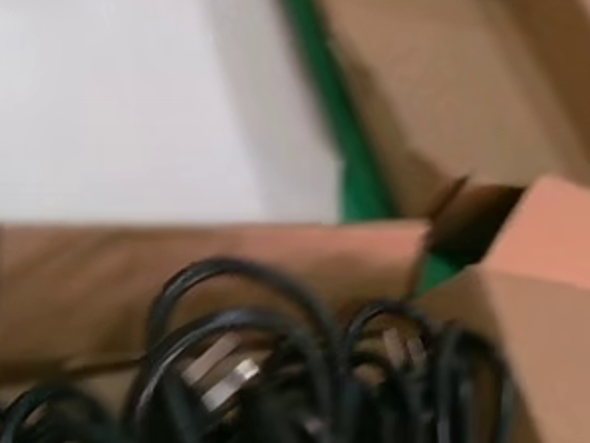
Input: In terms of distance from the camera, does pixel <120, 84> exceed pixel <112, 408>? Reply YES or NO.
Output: YES.
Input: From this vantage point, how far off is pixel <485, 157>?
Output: 454 millimetres or so.
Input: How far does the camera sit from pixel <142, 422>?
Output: Looks like 243 millimetres.
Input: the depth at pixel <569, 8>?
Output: That's 527 millimetres.
